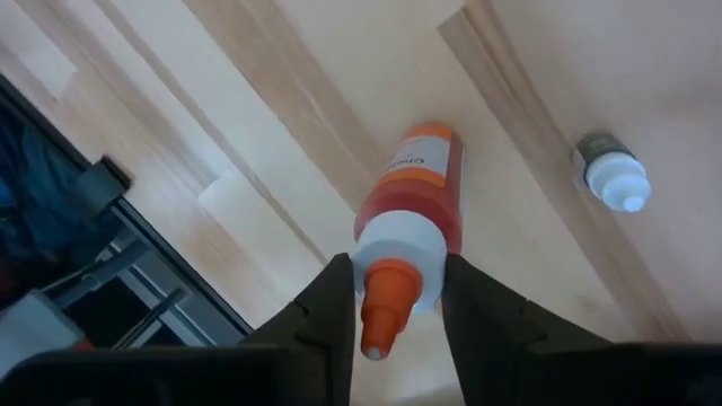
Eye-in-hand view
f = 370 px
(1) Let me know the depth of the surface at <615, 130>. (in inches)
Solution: around 6.1 inches
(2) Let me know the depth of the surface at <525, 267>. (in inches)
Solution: around 7.8 inches
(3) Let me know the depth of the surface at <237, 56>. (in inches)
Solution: around 7.3 inches
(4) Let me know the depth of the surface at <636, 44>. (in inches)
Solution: around 5.5 inches
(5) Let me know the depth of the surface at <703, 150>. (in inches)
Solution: around 5.9 inches
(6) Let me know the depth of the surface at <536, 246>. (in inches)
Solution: around 7.5 inches
